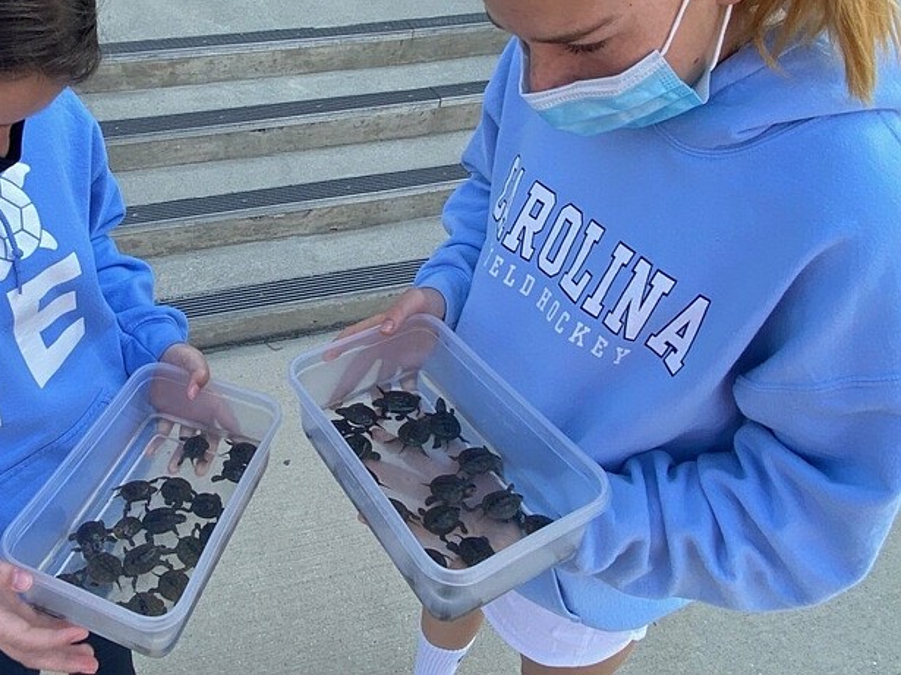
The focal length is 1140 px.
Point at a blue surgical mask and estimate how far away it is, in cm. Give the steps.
Location: (627, 87)
Edge pixels: (548, 122), (724, 37)
Apparent size = sqrt((724 - 548)^2 + (122 - 37)^2) = 195 px
Physical size: about 12.5 cm
Distance = focal length * physical size / apparent size = 1140 * 12.5 / 195 = 73.1 cm
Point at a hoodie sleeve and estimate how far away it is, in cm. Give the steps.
Location: (469, 205)
Edge pixels: (446, 322), (513, 41)
Apparent size = sqrt((513 - 446)^2 + (322 - 41)^2) = 289 px
Physical size: about 25.5 cm
Distance = focal length * physical size / apparent size = 1140 * 25.5 / 289 = 100.6 cm
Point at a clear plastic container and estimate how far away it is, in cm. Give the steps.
Location: (416, 467)
Edge pixels: (320, 347), (560, 561)
Apparent size = sqrt((560 - 320)^2 + (561 - 347)^2) = 322 px
Physical size: about 25.2 cm
Distance = focal length * physical size / apparent size = 1140 * 25.2 / 322 = 89.2 cm
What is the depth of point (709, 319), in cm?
72.6
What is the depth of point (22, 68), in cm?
68.0
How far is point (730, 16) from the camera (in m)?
0.704
